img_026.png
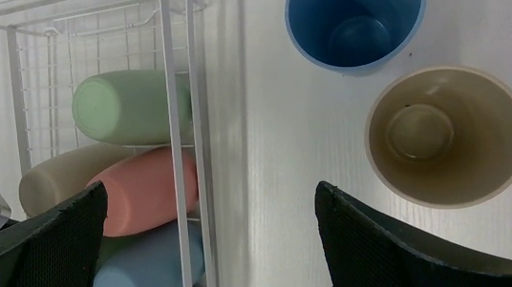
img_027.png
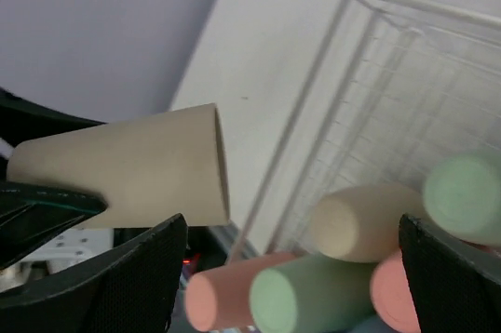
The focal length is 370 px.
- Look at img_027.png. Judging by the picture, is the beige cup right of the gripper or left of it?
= left
